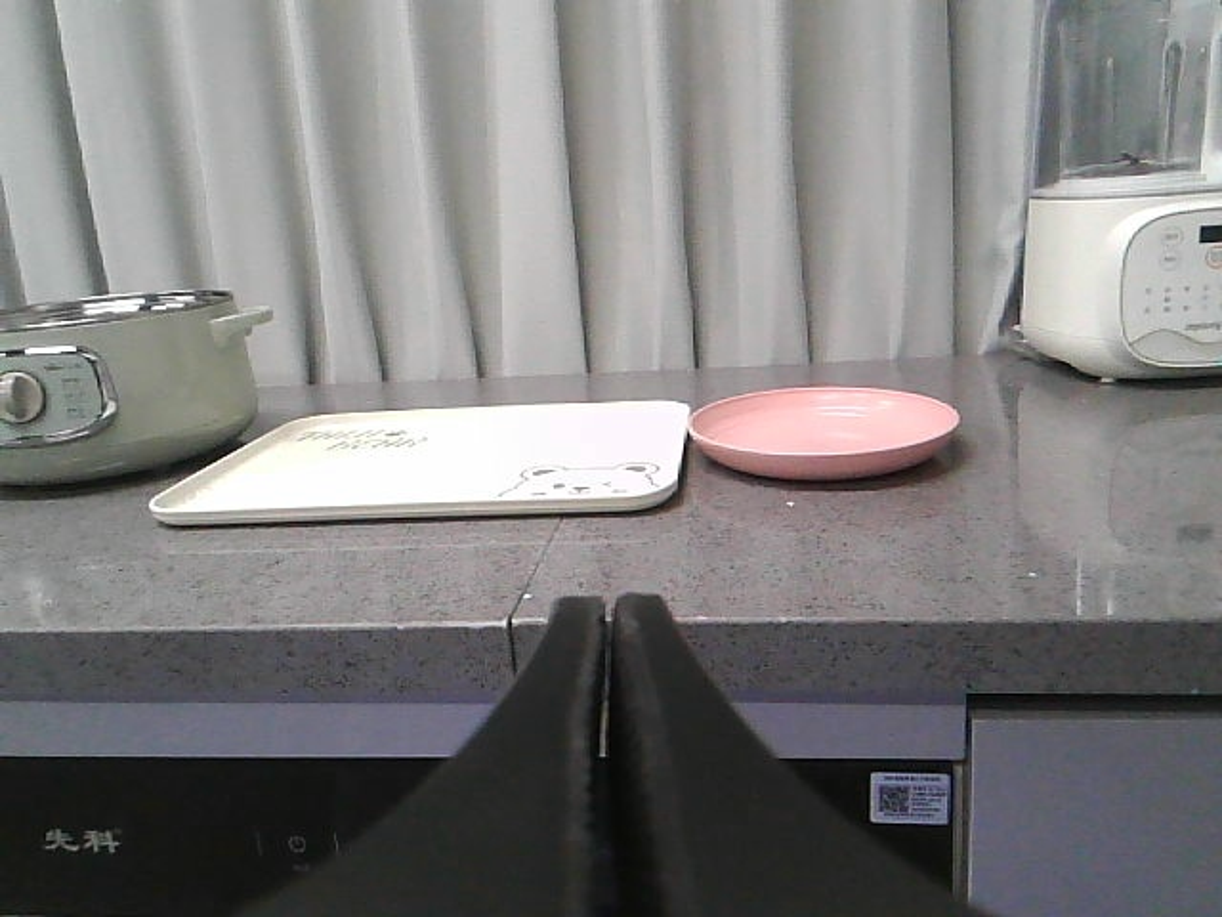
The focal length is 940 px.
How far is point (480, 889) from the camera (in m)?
0.060
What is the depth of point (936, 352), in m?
1.061
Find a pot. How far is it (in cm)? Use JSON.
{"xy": [125, 383], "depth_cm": 75.6}
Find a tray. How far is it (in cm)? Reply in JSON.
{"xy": [604, 457], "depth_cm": 74.0}
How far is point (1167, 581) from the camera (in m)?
0.480
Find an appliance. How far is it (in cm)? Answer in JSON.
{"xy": [1121, 272], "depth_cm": 81.0}
